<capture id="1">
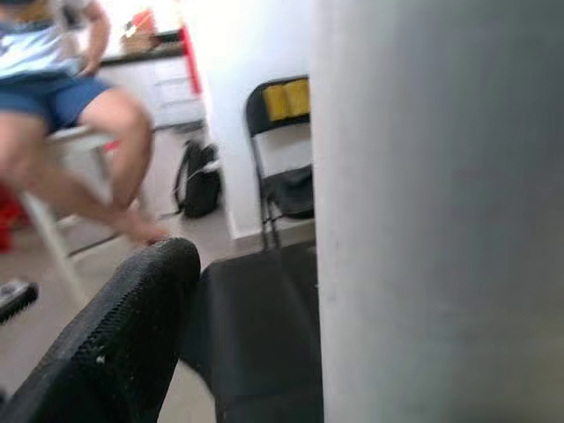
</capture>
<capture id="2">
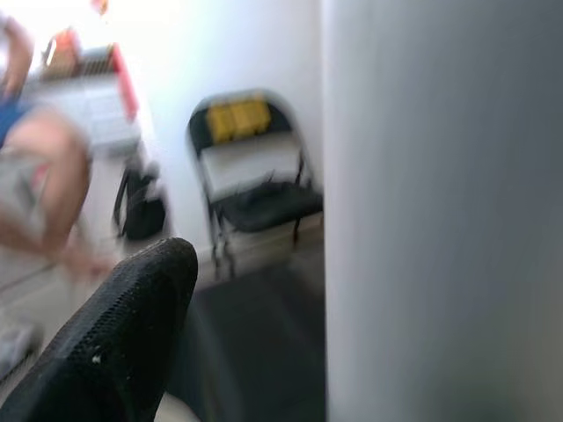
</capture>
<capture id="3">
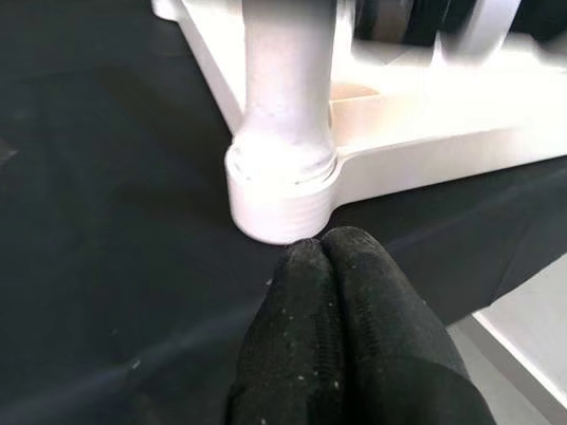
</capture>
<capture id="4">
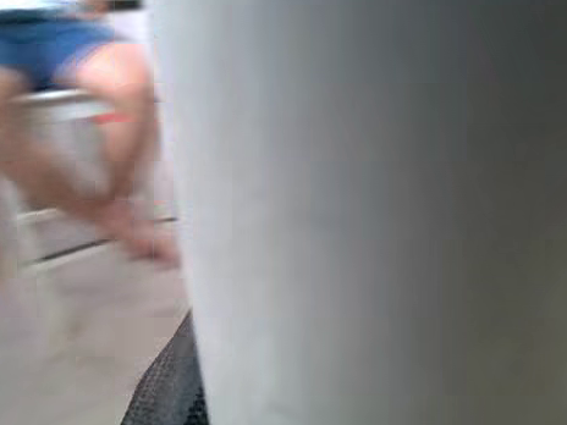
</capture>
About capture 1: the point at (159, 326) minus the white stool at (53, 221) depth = -1012 mm.
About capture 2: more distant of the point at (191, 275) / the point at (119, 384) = The point at (191, 275).
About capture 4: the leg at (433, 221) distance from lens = 47 mm.
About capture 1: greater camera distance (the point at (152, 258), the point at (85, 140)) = The point at (85, 140).
